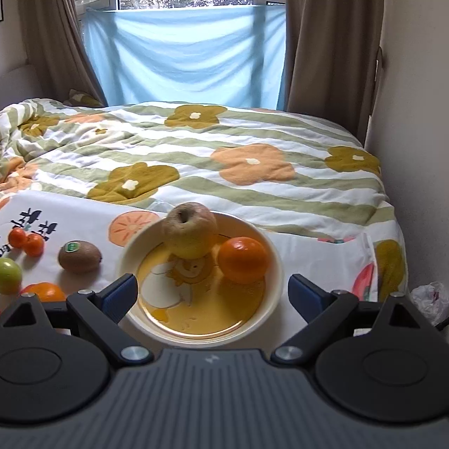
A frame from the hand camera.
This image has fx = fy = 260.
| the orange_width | 6.2 centimeters |
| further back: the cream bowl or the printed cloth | The printed cloth |
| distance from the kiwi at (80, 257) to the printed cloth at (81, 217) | 12.9 centimeters |
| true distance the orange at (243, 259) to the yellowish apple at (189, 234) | 7.0 centimeters |
